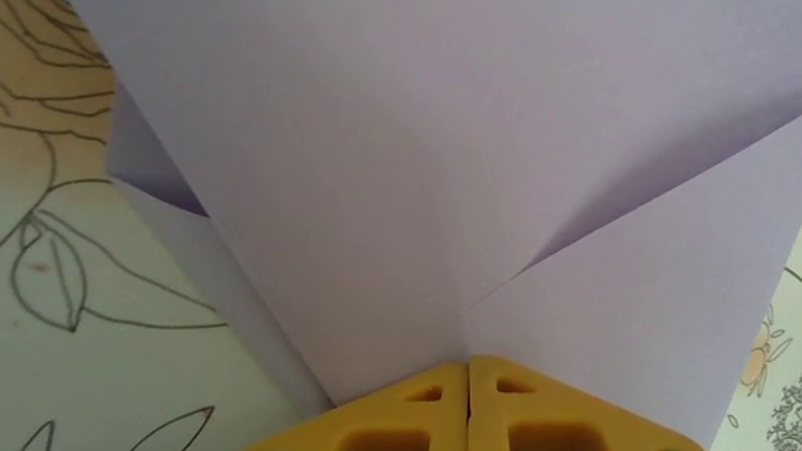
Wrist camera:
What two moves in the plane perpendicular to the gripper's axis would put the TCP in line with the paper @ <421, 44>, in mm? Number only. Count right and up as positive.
-7, 53
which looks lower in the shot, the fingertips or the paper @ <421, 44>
the fingertips
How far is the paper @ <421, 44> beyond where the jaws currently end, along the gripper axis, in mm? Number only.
8
